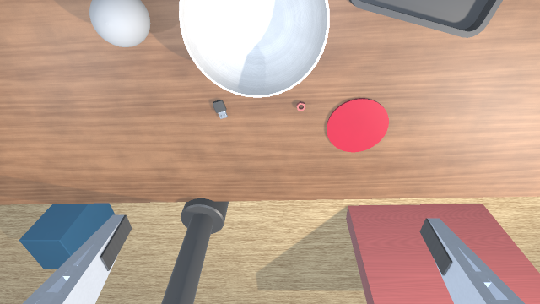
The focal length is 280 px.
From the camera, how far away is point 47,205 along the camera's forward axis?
1.941 metres

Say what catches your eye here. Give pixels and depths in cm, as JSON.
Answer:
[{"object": "ball", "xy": [121, 21], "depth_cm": 32.3}, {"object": "bowl", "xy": [255, 41], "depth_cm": 38.8}, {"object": "nut", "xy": [302, 108], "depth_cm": 44.2}, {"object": "coaster", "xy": [357, 125], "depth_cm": 45.6}, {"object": "plug", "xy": [220, 108], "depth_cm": 44.4}]

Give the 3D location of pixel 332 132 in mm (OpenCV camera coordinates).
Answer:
(104, -33, 465)

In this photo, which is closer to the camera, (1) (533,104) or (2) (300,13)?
(2) (300,13)

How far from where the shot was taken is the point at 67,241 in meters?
1.530

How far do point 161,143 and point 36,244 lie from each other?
5.102ft

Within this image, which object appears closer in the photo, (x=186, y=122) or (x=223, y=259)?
(x=186, y=122)

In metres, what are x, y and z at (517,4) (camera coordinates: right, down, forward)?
(0.314, -0.186, 0.355)

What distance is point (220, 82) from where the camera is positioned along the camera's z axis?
373 mm

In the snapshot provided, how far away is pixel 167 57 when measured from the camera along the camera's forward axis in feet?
1.338

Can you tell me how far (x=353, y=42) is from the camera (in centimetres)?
38.8

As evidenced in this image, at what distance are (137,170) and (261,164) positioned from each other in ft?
0.776

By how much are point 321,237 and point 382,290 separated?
0.695 metres

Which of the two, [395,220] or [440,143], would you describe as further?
[395,220]

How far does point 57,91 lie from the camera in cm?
44.5

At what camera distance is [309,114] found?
0.452 metres

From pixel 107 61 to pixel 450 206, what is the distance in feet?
6.576

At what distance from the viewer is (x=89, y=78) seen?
0.430 meters
